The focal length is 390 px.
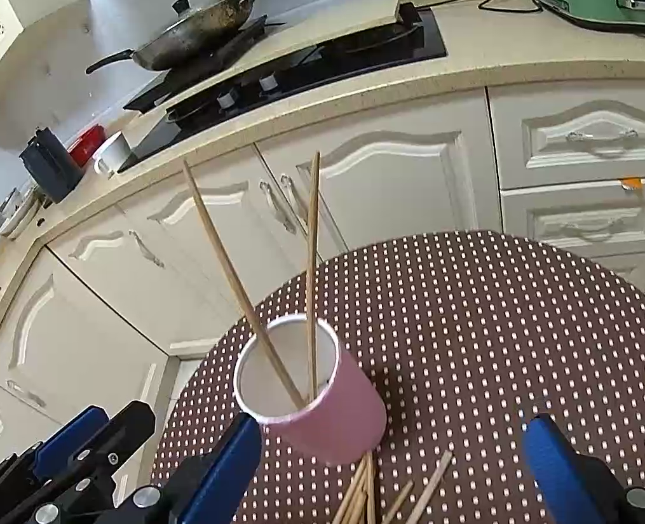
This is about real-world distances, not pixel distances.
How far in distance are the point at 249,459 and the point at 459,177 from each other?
655 mm

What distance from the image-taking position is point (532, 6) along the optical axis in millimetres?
674

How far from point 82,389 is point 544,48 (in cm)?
140.9

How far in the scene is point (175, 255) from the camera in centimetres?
94.5

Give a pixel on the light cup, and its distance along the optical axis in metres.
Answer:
[323,403], 0.223 metres

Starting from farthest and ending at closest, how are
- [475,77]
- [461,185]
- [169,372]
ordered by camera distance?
[169,372] → [461,185] → [475,77]

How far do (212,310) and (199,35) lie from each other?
2.440ft

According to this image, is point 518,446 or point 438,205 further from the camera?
point 438,205

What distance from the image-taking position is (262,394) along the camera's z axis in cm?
26.7

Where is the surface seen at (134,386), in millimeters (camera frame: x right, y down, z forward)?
(-676, 403, 1211)

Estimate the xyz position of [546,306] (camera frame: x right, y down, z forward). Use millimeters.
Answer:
(199, 36, 306)

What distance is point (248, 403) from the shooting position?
0.815 ft

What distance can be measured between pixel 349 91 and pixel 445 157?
200 mm

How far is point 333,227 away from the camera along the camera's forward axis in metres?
0.81

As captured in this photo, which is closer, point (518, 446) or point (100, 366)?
point (518, 446)

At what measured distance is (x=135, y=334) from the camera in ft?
4.17

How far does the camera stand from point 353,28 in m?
0.61

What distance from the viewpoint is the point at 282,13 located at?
0.98 m
